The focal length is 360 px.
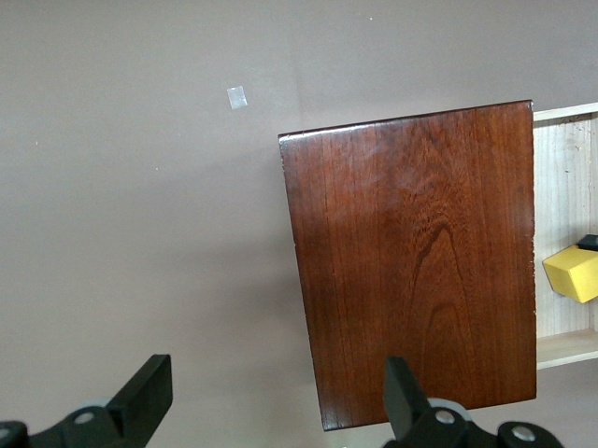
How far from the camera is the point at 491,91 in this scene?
0.554m

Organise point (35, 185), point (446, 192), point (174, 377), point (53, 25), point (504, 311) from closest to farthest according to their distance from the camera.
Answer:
point (446, 192) < point (504, 311) < point (53, 25) < point (35, 185) < point (174, 377)

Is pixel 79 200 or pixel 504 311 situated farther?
pixel 79 200

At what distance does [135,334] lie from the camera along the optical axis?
0.610 metres

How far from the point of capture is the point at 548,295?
0.501 metres

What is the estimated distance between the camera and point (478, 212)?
0.377 metres

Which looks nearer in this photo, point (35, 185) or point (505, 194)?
point (505, 194)

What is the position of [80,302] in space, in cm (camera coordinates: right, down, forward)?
(-36.7, 12.4, 59.6)

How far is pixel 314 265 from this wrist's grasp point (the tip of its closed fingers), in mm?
220

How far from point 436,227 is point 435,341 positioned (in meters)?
0.131

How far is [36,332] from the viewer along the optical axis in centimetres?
60.2

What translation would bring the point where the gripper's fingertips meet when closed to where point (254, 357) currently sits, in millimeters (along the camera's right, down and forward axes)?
(-71, 161, 461)

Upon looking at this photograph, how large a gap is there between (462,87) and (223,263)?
0.465m

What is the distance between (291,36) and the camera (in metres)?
0.529

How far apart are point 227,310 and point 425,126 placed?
1.393 feet

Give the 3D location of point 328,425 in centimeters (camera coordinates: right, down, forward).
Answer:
(3.1, 23.0, 41.9)

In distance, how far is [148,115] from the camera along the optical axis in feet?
1.782

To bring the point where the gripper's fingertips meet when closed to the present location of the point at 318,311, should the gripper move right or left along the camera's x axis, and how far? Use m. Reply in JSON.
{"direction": "right", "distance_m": 0.028}

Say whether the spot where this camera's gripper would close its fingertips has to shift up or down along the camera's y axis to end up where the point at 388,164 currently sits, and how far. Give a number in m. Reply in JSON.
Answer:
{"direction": "up", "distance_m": 0.126}

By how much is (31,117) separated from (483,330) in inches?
26.96

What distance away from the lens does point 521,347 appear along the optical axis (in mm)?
410

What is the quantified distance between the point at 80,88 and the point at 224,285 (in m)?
0.369

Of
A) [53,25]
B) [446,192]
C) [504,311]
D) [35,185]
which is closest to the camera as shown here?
[446,192]

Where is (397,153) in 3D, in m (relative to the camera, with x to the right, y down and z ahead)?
(0.096, -0.075, 0.362)

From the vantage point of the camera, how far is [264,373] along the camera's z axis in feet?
2.073

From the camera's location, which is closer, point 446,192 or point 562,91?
point 446,192

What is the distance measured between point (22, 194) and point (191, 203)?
26.1 centimetres
